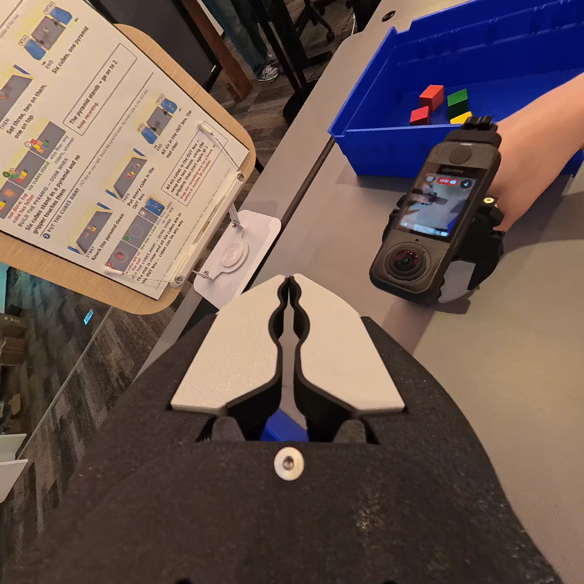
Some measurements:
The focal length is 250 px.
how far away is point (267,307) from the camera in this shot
The depth of point (267,307) is 100 mm.

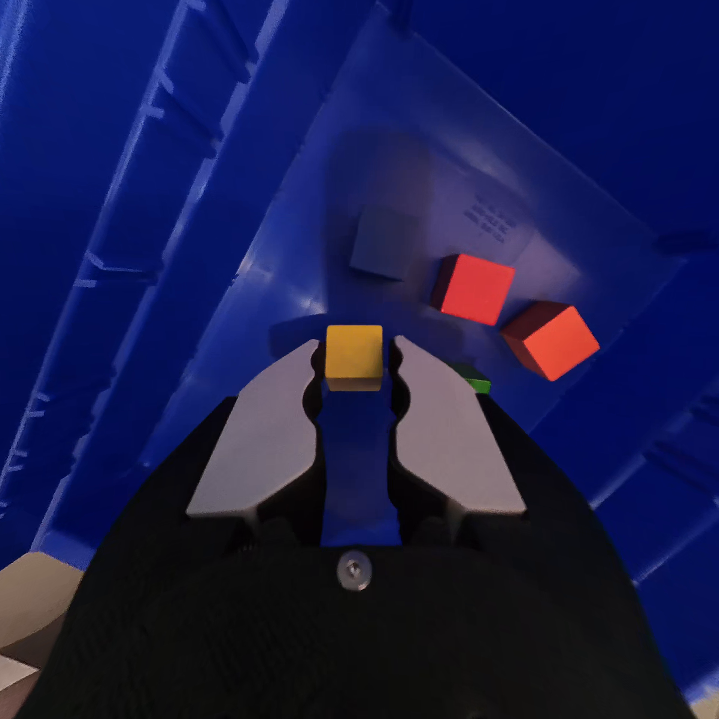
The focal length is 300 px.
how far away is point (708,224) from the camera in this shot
The depth of point (708,224) is 126 mm.

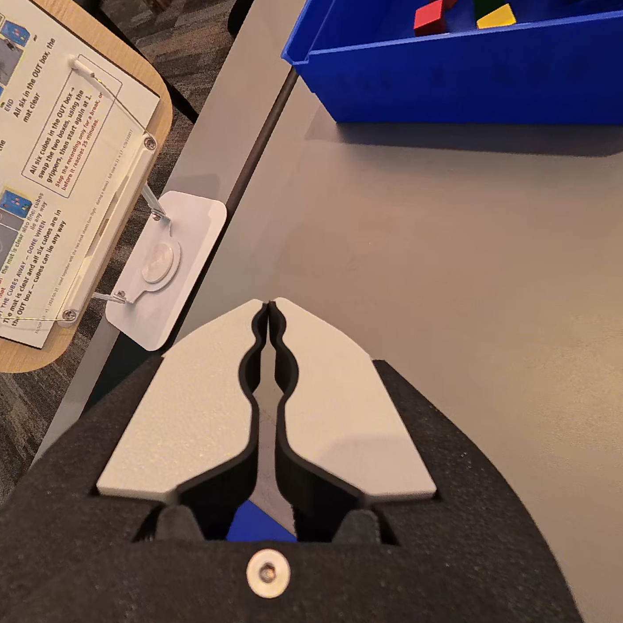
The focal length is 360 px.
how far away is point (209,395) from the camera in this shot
The depth of point (209,395) is 81 mm.

